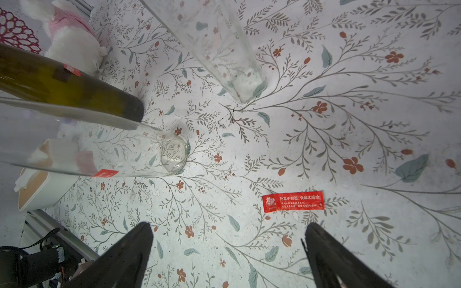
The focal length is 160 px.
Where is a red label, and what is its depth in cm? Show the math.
Pixel: (293, 202)
Opposite edges: (263, 203), (324, 200)
Apparent span = √((324 − 263)² + (203 − 200)²) = 61 px
Actual span ≈ 7.4 cm
Distance from the camera = focal length × actual span ÷ apparent span = 160 × 7.4 ÷ 61 = 19.4 cm
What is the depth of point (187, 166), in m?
0.298
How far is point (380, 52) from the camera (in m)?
0.198
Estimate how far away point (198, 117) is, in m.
0.307
